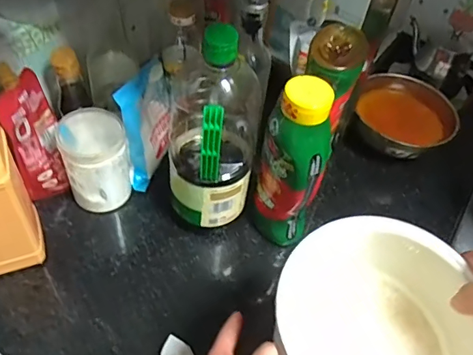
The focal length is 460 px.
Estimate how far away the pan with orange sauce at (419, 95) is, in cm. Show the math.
Edges: (354, 112), (457, 113)
True size ~ 17.2 cm
Size in pixels = sqrt((457 - 354)**2 + (113 - 112)**2) = 103 px
Distance from the camera = focal length * true size / size in pixels = 460 * 17.2 / 103 = 76.8 cm
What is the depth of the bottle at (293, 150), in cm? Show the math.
Edges: (311, 75), (277, 245)
True size ~ 21.2 cm
Size in pixels = sqrt((311 - 277)**2 + (245 - 75)**2) = 173 px
Distance from the camera = focal length * true size / size in pixels = 460 * 21.2 / 173 = 56.4 cm
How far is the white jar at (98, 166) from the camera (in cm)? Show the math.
Edges: (80, 108), (113, 210)
True size ~ 14.8 cm
Size in pixels = sqrt((113 - 80)**2 + (210 - 108)**2) = 107 px
Distance from the camera = focal length * true size / size in pixels = 460 * 14.8 / 107 = 63.6 cm
